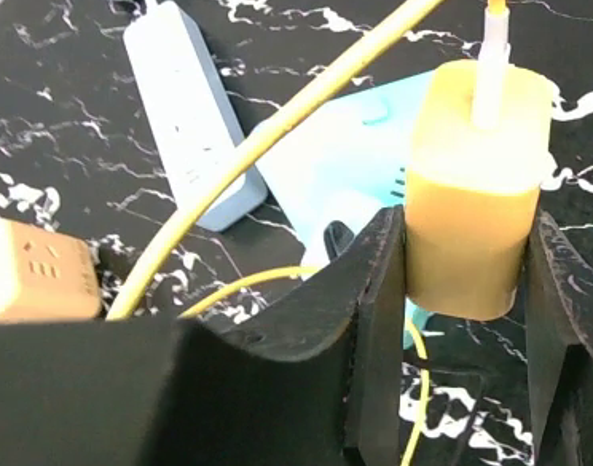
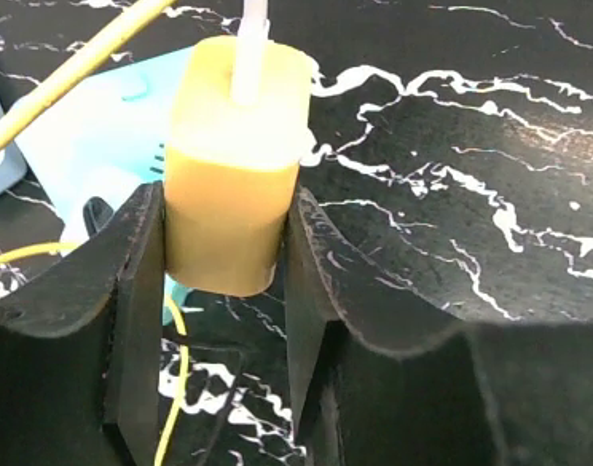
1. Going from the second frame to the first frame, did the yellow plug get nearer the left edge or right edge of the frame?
right edge
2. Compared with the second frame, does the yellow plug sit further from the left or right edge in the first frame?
left
